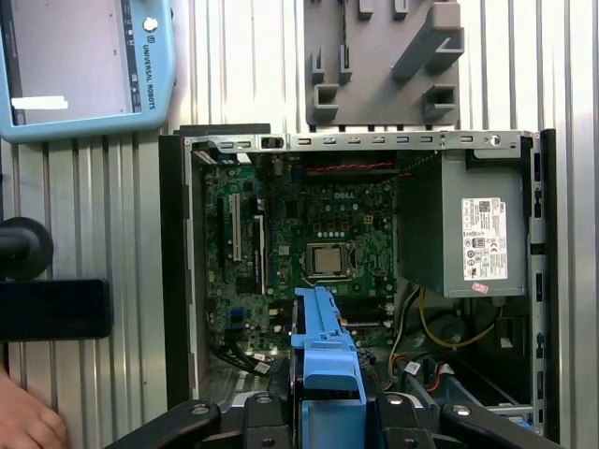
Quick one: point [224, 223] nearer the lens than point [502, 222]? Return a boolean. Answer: false
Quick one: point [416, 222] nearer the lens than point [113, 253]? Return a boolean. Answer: true
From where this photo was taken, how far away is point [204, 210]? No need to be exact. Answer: 48cm
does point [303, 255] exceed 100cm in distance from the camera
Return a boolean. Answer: false
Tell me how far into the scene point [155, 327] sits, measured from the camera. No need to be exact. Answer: 49cm
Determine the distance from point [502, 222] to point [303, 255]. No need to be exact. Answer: 23cm
